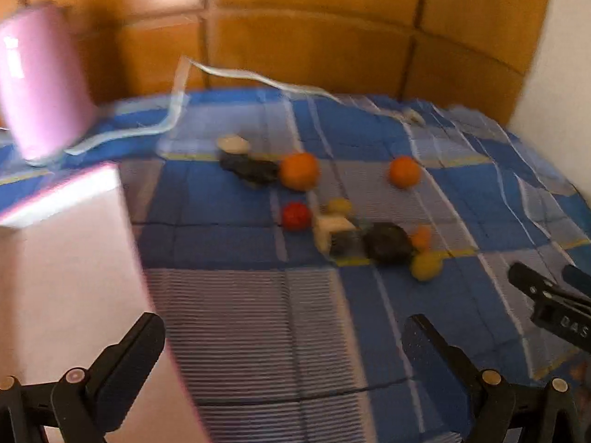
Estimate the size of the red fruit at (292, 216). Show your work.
Real span ≈ 2.6 cm
Endpoints: (281, 216), (311, 216)
Span in pixels = 311 - 281 = 30 px
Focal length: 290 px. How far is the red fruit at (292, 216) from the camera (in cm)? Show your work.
Distance from the camera = focal length * real span / span in pixels = 290 * 2.6 / 30 = 25.1 cm
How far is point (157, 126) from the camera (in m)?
0.368
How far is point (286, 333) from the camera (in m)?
0.190
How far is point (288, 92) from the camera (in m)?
0.437
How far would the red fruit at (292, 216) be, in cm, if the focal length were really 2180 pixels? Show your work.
Distance from the camera = focal length * real span / span in pixels = 2180 * 2.6 / 30 = 188.9 cm
